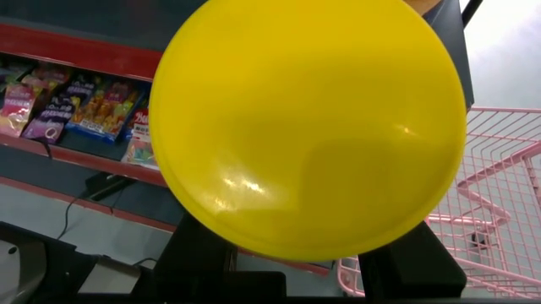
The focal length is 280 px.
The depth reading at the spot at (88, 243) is 45.1 in.
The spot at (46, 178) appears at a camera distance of 46.5 in.
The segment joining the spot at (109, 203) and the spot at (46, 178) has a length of 11.9 in.
